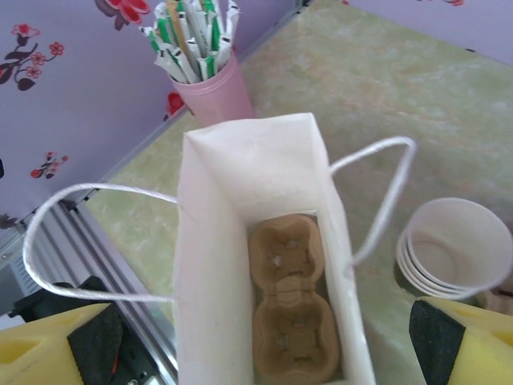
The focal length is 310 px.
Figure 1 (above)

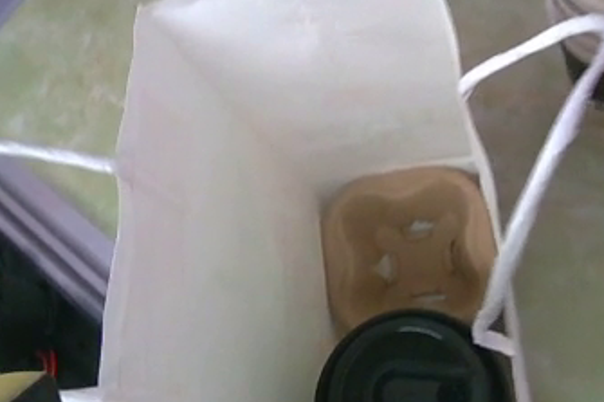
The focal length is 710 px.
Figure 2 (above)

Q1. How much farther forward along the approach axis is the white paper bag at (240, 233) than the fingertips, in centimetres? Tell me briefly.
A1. Approximately 20.2 centimeters.

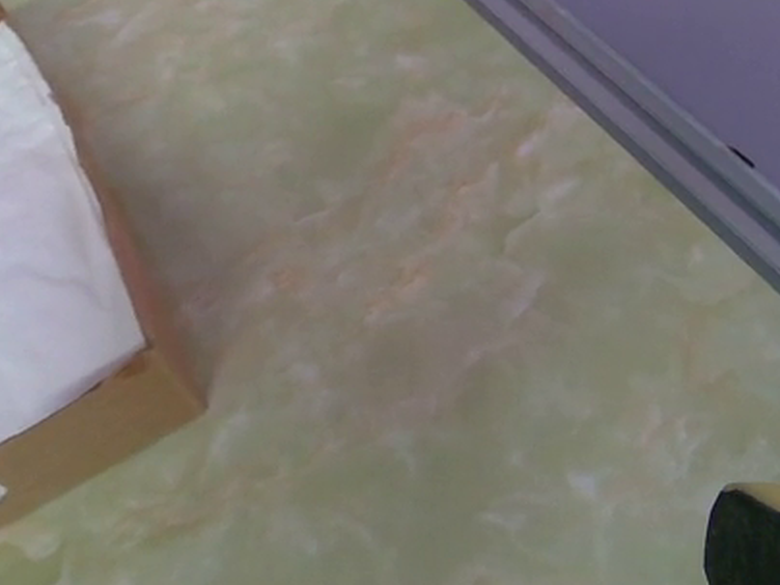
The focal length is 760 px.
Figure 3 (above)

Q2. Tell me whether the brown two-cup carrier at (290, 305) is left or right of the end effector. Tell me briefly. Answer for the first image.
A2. Looks like right.

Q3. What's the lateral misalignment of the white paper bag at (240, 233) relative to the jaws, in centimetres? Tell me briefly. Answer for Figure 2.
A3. Looks like 6.1 centimeters left.

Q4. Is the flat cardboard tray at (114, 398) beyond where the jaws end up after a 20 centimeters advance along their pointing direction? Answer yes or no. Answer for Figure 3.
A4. no

